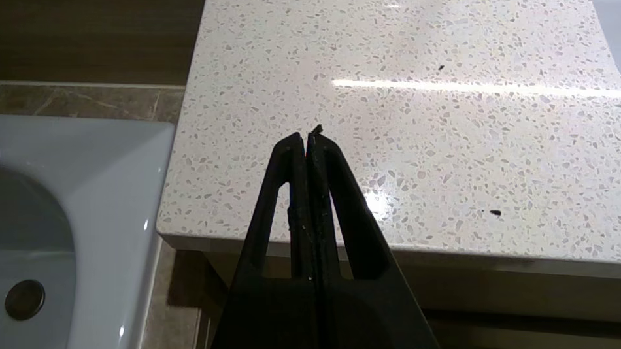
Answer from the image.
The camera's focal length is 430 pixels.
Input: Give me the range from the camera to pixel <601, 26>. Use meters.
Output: About 0.347 m.
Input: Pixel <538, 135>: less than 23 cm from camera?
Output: Nope.
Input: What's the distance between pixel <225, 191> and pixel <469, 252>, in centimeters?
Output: About 15.7 cm.
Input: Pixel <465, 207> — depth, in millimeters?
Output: About 278 mm.
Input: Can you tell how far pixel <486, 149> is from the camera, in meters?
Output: About 0.297 m.
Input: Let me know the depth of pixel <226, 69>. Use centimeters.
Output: About 32.2 cm.
